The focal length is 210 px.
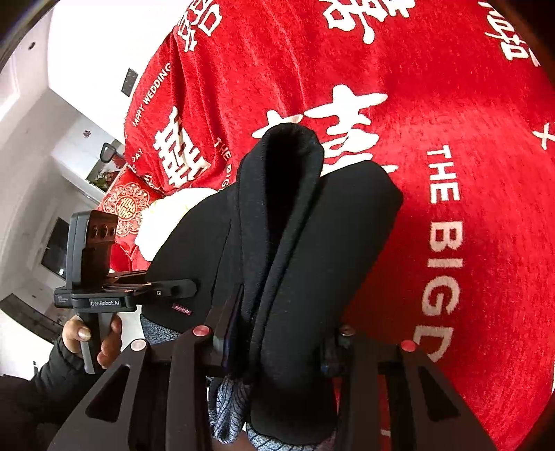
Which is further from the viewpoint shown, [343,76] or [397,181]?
[343,76]

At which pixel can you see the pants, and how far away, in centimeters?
[287, 243], 9.0 centimeters

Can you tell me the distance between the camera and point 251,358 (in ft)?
0.276

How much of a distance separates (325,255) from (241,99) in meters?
0.522

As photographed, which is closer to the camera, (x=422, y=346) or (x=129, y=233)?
(x=422, y=346)

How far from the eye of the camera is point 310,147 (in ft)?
0.343

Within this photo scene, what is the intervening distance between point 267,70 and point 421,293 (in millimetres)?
478

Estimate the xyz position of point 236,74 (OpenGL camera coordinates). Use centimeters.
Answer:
(-8.9, 39.8, -41.1)

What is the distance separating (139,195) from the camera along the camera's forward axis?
1.027m

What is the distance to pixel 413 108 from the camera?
0.261m

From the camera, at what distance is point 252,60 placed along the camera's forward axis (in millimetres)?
365

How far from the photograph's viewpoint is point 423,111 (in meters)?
0.249

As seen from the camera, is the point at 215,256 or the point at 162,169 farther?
the point at 162,169

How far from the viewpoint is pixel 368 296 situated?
6.80 inches

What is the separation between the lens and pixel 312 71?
32.0 cm

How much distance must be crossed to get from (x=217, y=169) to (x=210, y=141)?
10.3 centimetres

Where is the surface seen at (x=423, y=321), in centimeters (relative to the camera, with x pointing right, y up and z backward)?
(11.9, -6.8, -12.9)
